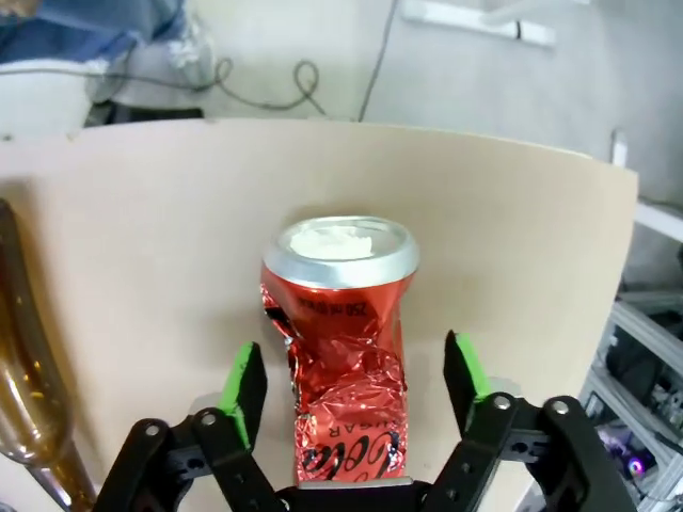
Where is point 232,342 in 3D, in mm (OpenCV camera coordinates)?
(-45, 33, 154)

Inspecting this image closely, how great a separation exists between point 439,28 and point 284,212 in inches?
39.46

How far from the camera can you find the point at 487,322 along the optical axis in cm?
16.7

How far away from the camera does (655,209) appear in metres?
0.887

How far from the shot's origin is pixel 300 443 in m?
0.132

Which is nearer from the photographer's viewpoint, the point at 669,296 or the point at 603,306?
the point at 603,306

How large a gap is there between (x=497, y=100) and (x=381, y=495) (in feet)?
3.667

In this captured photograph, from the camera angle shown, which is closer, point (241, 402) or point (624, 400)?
point (241, 402)

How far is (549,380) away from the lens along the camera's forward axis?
0.618ft

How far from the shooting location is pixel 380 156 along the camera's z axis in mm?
136

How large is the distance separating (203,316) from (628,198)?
206mm

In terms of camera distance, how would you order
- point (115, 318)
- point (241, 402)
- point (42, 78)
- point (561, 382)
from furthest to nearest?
1. point (42, 78)
2. point (561, 382)
3. point (115, 318)
4. point (241, 402)

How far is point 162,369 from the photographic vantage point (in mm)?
156

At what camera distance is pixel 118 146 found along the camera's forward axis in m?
0.122

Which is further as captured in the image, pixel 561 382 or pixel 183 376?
pixel 561 382

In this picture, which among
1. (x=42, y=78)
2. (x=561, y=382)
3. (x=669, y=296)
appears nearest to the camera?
(x=561, y=382)

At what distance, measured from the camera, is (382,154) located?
0.136 metres

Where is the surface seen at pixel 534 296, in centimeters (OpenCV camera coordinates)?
(9.0, 1.5, 16.6)

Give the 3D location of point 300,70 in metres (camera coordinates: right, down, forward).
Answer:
(-0.105, -0.490, 0.898)

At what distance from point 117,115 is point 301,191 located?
107.6 cm

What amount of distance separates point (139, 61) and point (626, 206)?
3.749 feet

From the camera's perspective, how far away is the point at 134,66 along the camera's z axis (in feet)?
2.883

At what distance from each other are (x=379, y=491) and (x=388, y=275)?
0.197 ft
